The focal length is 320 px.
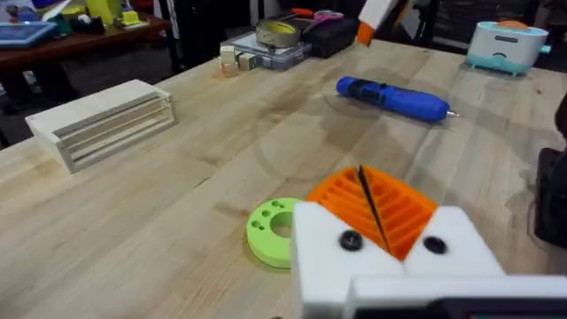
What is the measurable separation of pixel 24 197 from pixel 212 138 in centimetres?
26.0

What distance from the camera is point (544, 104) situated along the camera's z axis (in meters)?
0.615

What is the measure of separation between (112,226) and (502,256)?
43.5 cm

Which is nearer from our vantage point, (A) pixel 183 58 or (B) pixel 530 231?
(B) pixel 530 231

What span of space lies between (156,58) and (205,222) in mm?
3242

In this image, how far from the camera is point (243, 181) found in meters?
0.440

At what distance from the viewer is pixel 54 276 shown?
32.5 cm

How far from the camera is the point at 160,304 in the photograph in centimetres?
30.2

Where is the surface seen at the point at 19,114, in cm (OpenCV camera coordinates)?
(-188.4, -34.5, 231.6)

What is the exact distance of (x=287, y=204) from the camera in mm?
379

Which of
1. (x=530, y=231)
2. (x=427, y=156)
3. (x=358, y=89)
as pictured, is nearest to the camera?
(x=530, y=231)

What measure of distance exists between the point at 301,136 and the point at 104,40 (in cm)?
117.2

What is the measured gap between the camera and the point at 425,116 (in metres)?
0.545

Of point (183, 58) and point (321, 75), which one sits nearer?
point (321, 75)

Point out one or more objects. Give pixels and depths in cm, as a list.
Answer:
- disc (272, 232): 34.5 cm

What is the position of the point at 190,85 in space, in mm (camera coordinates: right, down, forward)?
(-192, -165, 688)

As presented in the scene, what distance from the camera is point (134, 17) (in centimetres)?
145.2

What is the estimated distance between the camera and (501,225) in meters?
0.377
